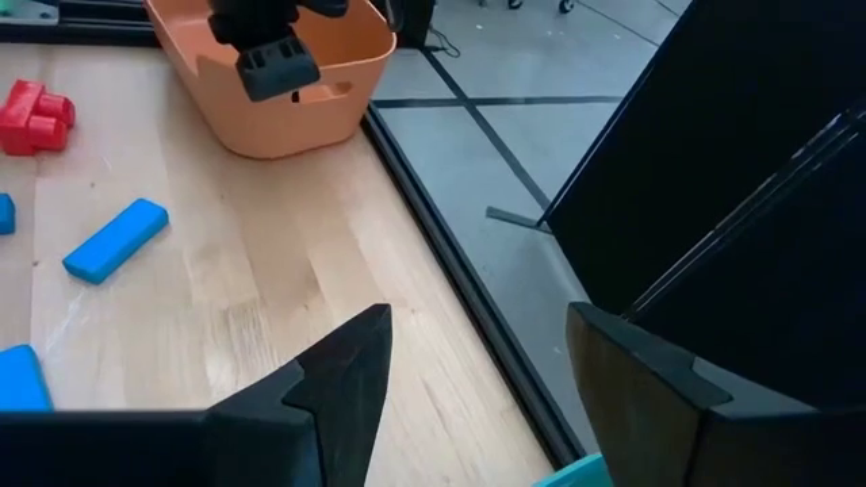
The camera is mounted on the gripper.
1. how far is the blue bar block @ (115, 241) away from the gripper tips
In mm, please. Answer in a sentence.
It measures 332mm.
2. Quick one: gripper-relative move to the red block @ (34, 115), all three components? In mm, please. Tell me briefly.
347mm left, 29mm up and 281mm forward in the hand's frame.
3. whats the distance gripper tips -> the orange bin @ (291, 115)
In mm, please. Tell me briefly.
345mm in a straight line.
